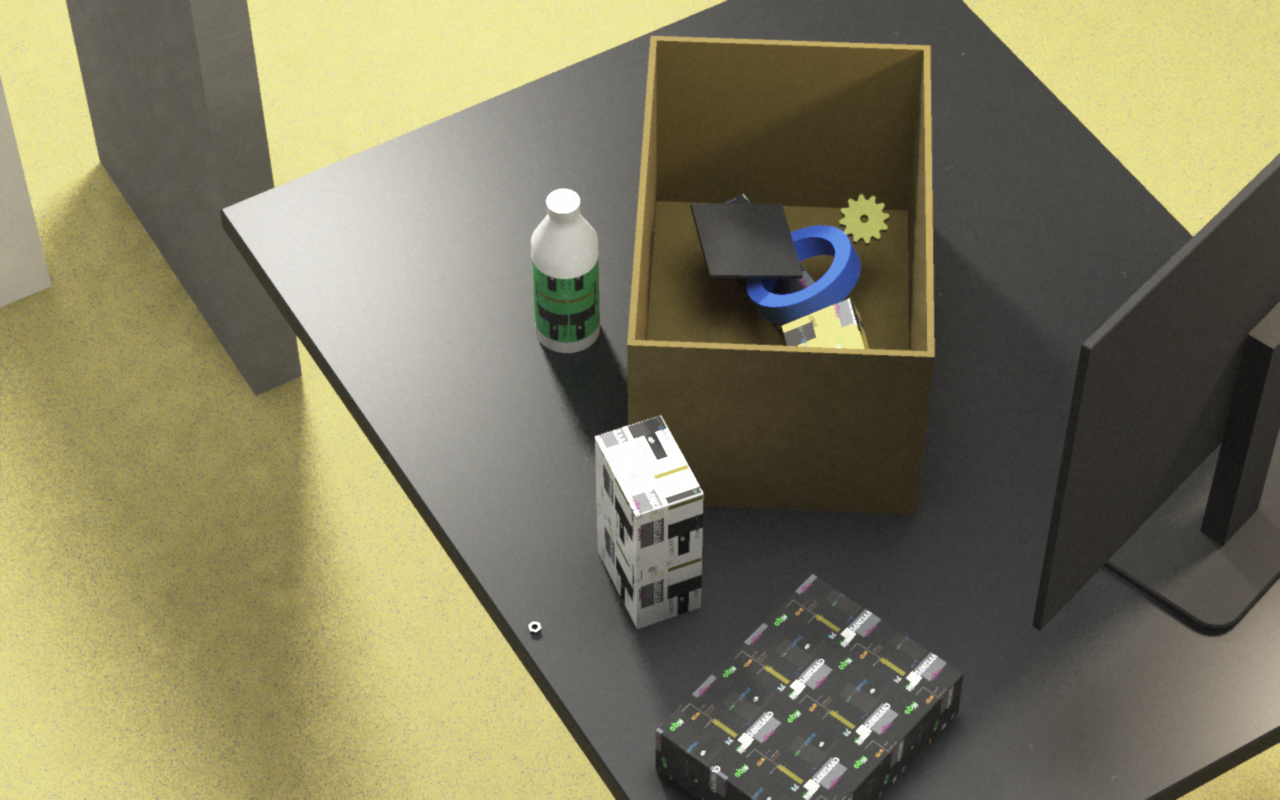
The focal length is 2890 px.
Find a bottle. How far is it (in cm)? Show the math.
Position in the image: (565, 276)
Opposite edges: (532, 272), (598, 269)
Size in the image = √((598 - 532)² + (272 - 269)²) = 66 px
Physical size ≈ 6.1 cm
Distance = focal length · physical size / size in the image = 2890 · 6.1 / 66 = 267.1 cm
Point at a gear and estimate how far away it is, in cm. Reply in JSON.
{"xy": [866, 211], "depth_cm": 269.2}
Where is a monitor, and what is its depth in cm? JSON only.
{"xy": [1169, 417], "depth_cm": 233.2}
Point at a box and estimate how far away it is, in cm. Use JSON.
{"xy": [649, 521], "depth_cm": 241.6}
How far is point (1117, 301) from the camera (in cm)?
277.1
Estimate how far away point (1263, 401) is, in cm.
242.4
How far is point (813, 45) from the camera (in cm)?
268.1
